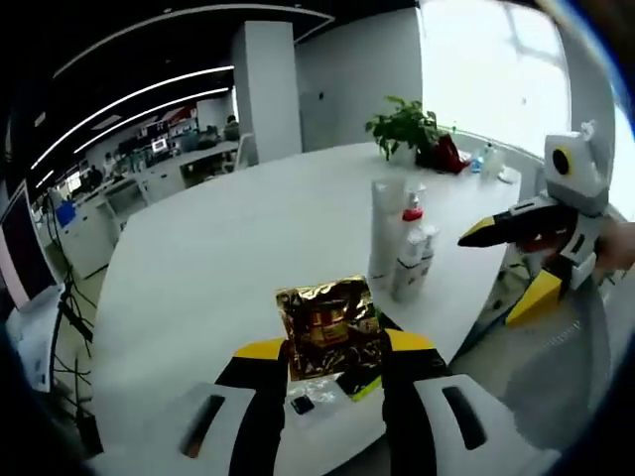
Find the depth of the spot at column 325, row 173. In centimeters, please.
87.9 cm.
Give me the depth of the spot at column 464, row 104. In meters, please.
1.479 m.
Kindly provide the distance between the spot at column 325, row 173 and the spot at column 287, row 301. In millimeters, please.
815 mm.
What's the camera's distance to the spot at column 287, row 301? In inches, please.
5.2 in.
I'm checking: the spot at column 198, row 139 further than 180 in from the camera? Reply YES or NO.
NO.
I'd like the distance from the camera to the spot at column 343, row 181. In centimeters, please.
76.9 cm.
